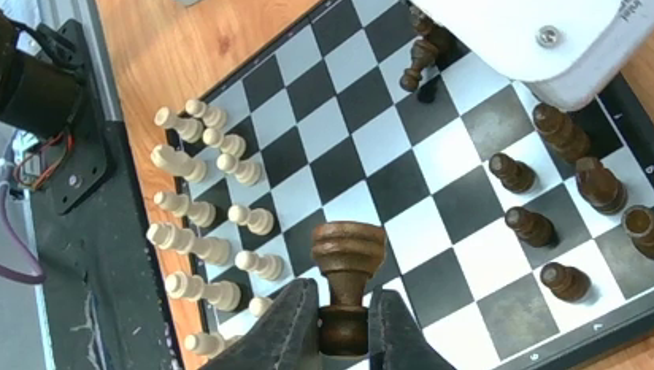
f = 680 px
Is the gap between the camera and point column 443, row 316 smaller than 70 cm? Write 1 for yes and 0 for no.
1
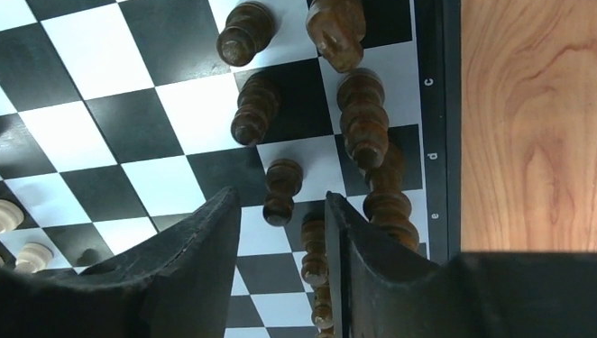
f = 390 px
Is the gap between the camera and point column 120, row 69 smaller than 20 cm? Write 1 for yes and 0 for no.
1
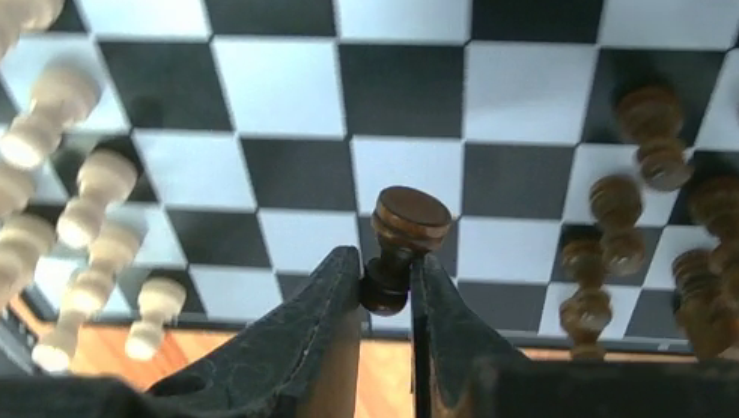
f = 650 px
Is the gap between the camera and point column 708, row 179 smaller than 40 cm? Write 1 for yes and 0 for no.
1
